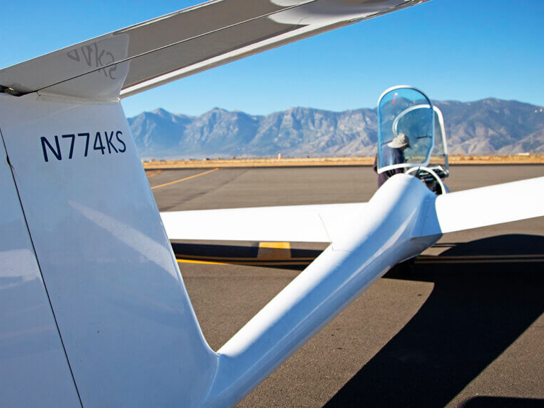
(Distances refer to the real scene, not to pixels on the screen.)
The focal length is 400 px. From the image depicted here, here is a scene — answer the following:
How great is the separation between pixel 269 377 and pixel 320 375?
0.42m

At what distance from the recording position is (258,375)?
2.10m

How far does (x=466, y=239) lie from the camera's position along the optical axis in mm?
7667

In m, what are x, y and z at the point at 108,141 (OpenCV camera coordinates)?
(-0.66, -0.25, 1.55)

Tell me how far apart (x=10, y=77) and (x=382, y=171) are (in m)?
5.82

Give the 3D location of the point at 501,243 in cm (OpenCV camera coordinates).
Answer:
(411, 71, 741)

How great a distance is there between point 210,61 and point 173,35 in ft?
1.39

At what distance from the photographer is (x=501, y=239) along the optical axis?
25.2 ft

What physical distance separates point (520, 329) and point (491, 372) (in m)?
1.01

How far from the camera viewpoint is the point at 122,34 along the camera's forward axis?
42.5 inches

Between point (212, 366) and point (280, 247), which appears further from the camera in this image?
point (280, 247)

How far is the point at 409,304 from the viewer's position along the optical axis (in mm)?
4687

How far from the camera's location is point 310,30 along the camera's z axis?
1.47 metres

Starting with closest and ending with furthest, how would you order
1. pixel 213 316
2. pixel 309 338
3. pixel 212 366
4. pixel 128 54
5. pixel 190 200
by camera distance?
pixel 128 54
pixel 212 366
pixel 309 338
pixel 213 316
pixel 190 200

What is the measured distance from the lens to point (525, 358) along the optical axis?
3.55 m

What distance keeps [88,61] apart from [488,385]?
3.48 meters

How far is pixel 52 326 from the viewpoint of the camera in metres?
1.32

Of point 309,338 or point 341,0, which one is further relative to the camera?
point 309,338

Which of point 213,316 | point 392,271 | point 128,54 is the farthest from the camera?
point 392,271

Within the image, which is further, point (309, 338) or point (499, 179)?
point (499, 179)

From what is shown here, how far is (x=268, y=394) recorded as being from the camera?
9.93 ft

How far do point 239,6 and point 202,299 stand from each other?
14.1 feet

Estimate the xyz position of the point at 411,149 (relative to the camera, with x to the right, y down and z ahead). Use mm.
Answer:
(2158, -840, 6312)
